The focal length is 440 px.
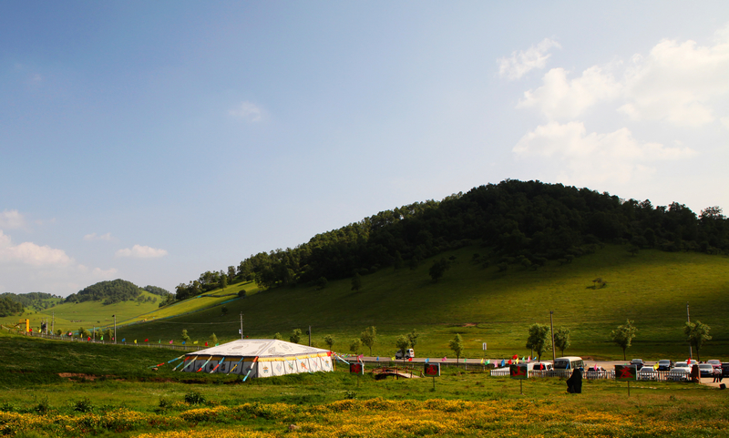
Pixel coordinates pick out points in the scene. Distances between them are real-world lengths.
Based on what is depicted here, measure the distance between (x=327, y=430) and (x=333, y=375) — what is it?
26.2 meters

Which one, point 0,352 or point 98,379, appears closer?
point 98,379

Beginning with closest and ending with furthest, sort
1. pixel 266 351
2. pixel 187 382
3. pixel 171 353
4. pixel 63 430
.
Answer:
pixel 63 430, pixel 187 382, pixel 266 351, pixel 171 353

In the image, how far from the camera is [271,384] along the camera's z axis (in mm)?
35844

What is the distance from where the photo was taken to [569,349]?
7025cm

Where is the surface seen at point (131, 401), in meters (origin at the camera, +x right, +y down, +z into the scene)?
(-12.23, 9.58, 23.09)

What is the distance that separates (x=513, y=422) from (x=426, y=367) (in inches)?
787

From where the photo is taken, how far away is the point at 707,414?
690 inches

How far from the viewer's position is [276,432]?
1600 cm

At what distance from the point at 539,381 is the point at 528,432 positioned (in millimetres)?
24588

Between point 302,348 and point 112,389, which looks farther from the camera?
point 302,348

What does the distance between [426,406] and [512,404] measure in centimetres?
445

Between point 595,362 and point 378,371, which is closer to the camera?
point 378,371

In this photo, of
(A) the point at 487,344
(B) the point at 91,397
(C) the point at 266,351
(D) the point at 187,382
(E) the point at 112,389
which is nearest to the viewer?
(B) the point at 91,397

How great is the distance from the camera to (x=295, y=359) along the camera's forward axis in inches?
1726

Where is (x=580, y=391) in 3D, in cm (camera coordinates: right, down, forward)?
(1303, 1042, 2658)

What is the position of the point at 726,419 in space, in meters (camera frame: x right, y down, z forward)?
(13.72, 7.59, 16.64)

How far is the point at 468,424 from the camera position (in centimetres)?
1703

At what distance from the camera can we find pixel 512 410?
20.7m

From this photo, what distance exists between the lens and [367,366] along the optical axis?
53750 millimetres

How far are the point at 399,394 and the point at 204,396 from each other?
11.9 meters

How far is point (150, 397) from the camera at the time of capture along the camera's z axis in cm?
2500

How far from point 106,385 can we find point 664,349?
71270mm
